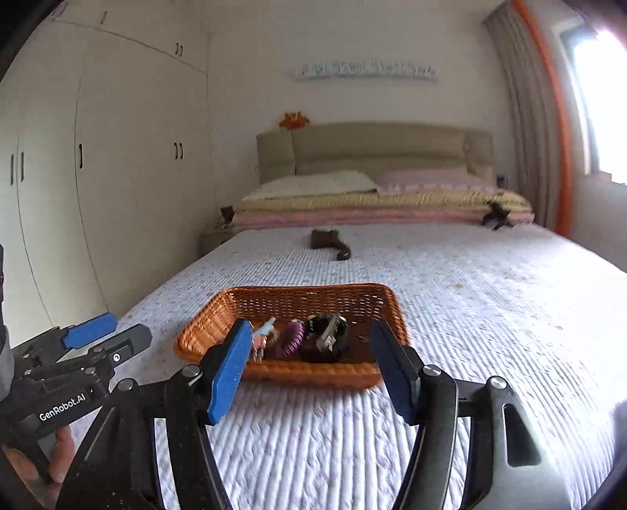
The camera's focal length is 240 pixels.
How much further from the camera does the point at (284, 135) appear to be than the point at (137, 167), in m?
0.536 m

depth from camera for the point at (315, 351)
Use m.
0.275 m

Please tell me the depth of the point at (361, 241) as seen from the camera. Use m.
0.848 m

Looking at this photo, would you say the point at (207, 244) is nearer to the camera than the point at (447, 247)? True or false?
false

is the point at (408, 392) closer than 0.05 m to the camera
True or false?
false

